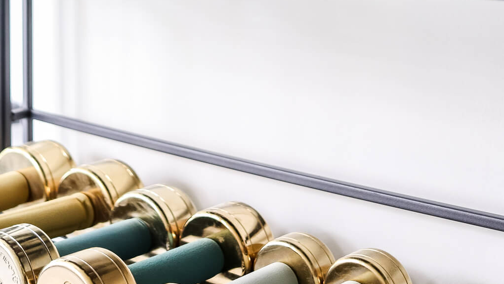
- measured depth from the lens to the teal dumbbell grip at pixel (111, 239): 102.7 centimetres
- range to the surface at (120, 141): 119.1 centimetres
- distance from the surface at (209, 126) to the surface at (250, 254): 13.4 centimetres
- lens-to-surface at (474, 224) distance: 94.0 centimetres
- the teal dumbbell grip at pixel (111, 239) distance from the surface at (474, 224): 26.1 centimetres
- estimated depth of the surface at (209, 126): 112.1 centimetres
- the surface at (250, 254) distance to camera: 101.6 centimetres
